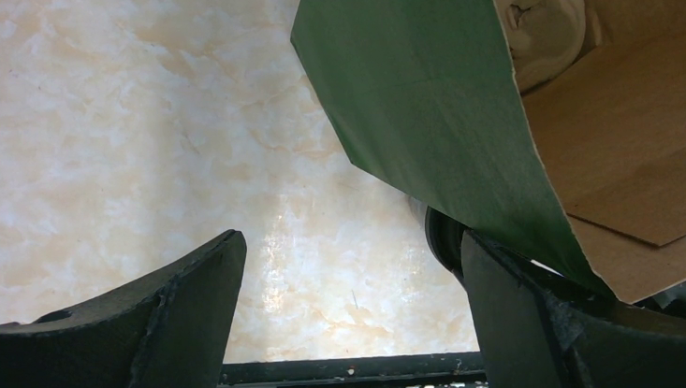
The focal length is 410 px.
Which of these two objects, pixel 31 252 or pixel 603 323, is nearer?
pixel 603 323

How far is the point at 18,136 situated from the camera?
11.58 inches

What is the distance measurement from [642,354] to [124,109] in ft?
1.096

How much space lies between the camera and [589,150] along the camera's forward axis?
7.57 inches

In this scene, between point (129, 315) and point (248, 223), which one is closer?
point (129, 315)

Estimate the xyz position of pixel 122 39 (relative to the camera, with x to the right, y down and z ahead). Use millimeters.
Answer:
(-161, -113, 294)

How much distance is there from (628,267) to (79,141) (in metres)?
0.342

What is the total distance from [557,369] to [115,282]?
0.337m

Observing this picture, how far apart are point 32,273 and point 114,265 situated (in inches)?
2.30

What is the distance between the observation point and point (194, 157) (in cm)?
32.0

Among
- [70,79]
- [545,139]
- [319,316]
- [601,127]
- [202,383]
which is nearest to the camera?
[202,383]

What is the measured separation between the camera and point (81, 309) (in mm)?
80

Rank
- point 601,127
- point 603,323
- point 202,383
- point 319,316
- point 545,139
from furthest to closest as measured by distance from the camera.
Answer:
1. point 319,316
2. point 545,139
3. point 601,127
4. point 202,383
5. point 603,323

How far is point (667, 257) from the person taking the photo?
0.111 metres

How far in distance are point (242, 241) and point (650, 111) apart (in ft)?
0.652

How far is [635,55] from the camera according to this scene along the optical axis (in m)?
0.250

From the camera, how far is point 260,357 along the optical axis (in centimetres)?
36.2

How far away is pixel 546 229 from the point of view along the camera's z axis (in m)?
0.103

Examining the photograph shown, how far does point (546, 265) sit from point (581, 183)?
78 millimetres

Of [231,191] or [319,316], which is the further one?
[319,316]

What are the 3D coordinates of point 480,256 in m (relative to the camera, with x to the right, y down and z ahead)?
(0.044, 0.020, 0.127)

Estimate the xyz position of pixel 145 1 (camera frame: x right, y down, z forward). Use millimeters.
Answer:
(-143, -140, 292)

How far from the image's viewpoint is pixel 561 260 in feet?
0.341
